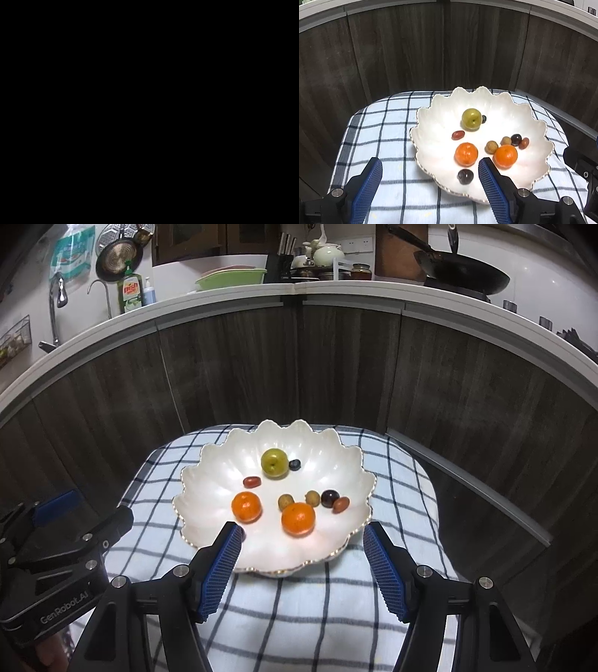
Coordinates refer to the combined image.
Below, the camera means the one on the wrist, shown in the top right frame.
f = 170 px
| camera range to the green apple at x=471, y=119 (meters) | 0.36 |
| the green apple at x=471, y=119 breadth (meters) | 0.05 |
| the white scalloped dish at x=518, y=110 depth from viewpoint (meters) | 0.36 |
